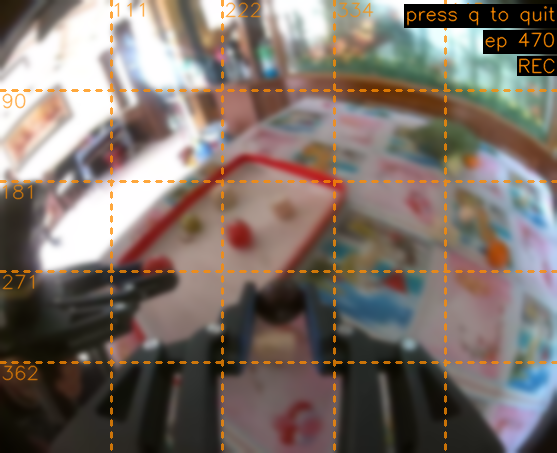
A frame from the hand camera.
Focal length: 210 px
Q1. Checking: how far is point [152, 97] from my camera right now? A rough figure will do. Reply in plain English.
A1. Close to 255cm.

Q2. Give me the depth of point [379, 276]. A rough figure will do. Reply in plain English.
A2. 20cm, roughly.

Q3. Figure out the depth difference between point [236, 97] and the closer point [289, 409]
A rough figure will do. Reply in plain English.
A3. 117cm farther.

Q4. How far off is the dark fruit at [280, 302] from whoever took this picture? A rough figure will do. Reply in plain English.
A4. About 11cm.

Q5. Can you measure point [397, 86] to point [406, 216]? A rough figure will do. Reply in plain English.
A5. 102cm

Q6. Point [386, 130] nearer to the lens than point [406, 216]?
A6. no

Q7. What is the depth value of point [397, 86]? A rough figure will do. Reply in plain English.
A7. 78cm, roughly.

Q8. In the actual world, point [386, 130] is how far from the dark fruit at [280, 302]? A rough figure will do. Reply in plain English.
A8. 44cm or so.

